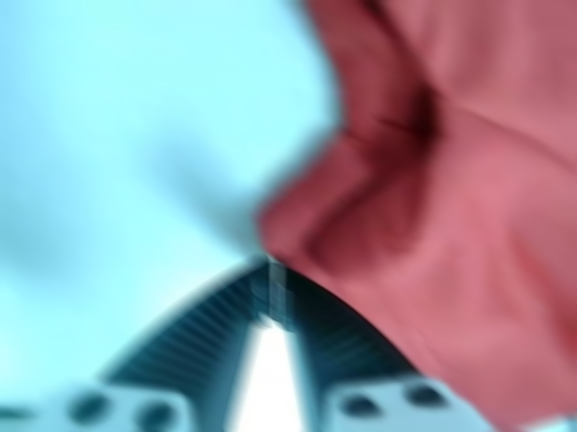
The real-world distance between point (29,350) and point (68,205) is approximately 0.060 m.
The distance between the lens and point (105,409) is 0.073 m.
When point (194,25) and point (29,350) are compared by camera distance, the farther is point (29,350).
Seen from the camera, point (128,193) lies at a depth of 0.116 m.
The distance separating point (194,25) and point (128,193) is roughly 0.049 m.
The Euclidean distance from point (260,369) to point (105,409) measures 0.075 m.
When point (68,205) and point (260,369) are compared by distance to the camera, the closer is point (68,205).
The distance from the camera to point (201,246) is 0.123 m.
